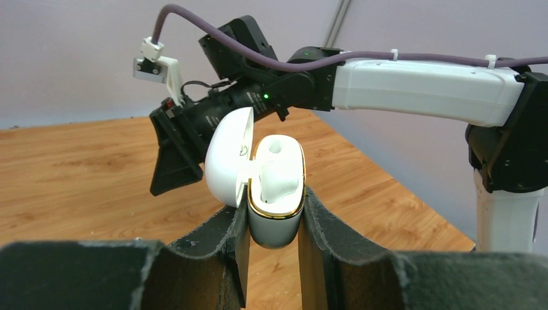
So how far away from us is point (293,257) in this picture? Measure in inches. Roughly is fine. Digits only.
20
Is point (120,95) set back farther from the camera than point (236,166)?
yes
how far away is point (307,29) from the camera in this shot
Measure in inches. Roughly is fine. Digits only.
35
